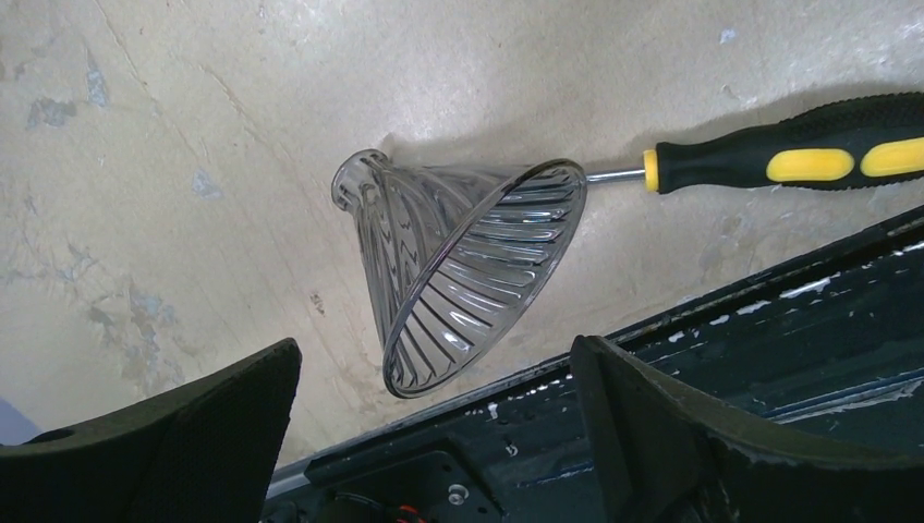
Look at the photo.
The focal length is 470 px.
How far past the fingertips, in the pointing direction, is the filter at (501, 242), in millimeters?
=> 70 mm.
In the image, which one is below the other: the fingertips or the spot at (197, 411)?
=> The spot at (197, 411).
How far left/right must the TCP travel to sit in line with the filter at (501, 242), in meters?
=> 0.023 m to the right.
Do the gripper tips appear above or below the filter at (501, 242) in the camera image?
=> Below.
